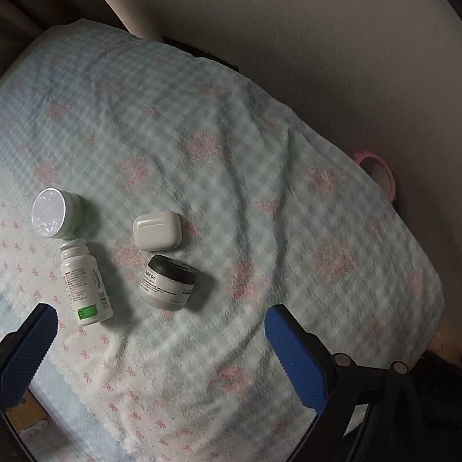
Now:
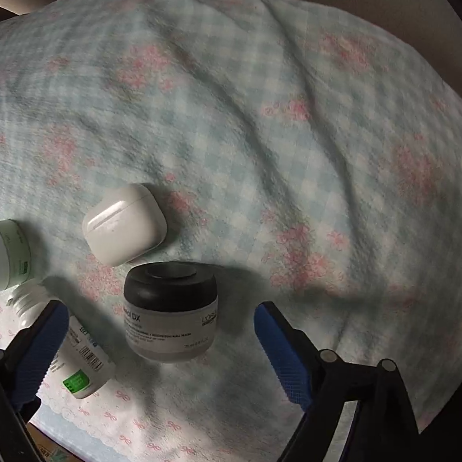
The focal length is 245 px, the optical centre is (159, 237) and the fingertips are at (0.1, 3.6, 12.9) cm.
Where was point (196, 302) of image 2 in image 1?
[184, 280]
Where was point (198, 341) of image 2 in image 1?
[177, 301]
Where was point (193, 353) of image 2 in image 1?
[171, 308]
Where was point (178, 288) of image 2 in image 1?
[178, 270]
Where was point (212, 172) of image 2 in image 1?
[214, 223]
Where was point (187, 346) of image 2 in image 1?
[171, 300]
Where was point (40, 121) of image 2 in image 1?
[128, 146]
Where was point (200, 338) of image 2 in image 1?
[179, 300]
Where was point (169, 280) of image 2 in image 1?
[174, 264]
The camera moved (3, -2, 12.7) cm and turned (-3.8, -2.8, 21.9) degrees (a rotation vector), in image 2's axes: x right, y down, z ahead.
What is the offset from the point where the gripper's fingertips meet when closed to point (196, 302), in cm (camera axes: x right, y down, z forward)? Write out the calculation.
In image 1: (184, 280)
Lens distortion: small
With the camera's turn undone = (184, 280) rotated by (3.8, 2.8, -21.9) degrees = (207, 249)
Shift in y = 249 - 302 = -53 px
Pixels from centre = 249 - 237 = 12 px
Depth = (focal length * move down - pixels from centre * move ahead) / shift = (245 * (-2) - 12 * 12.7) / (-53) = (-490 - 152.4) / (-53) = -642.4 / (-53) = 12.1 cm
Right of the camera = (x - centre x) * depth / focal length = (196 - 159) * 12.1 / 245 = 1.8 cm
Down from the camera = (y - centre y) * depth / focal length = (302 - 237) * 12.1 / 245 = 3.2 cm
From the fingertips = (right, down, depth) - fingertips = (1.8, 3.2, 12.1) - (0.1, 3.6, 12.9) = (1.7, -0.4, -0.8) cm
Would the fingertips close on that exact spot? yes
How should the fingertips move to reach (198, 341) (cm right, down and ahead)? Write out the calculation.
In image 1: (177, 301)
Lens distortion: too large to triangulate
Estimated depth ~ 12.1 cm
Right of the camera ~ 2.1 cm
Down from the camera ~ 5.6 cm
From the fingertips = (right, down, depth) - fingertips = (2.1, 5.6, 12.1) - (0.1, 3.6, 12.9) = (2.0, 2.0, -0.8) cm
Would the fingertips close on that exact spot? maybe
